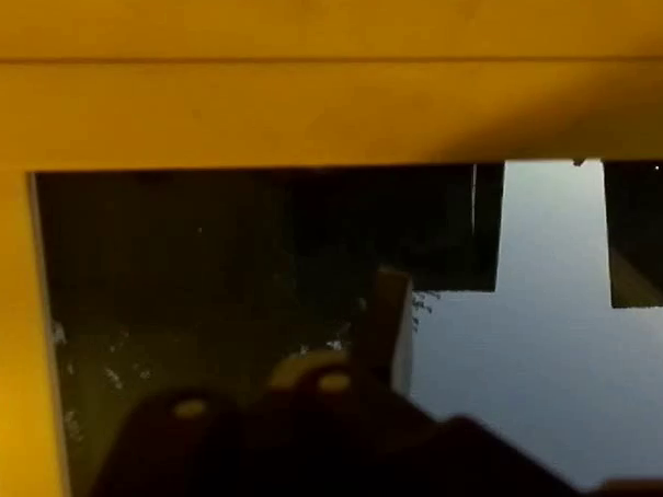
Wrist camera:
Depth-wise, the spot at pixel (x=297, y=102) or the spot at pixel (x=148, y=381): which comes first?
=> The spot at pixel (x=297, y=102).
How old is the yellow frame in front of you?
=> Can't tell its age from a photo.
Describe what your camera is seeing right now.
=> A yellow-orange frame borders a dark, glossy pane showing a patch of pale blue sky, straight-edged dark shapes and some leaves, with dark silhouetted shapes along the bottom.
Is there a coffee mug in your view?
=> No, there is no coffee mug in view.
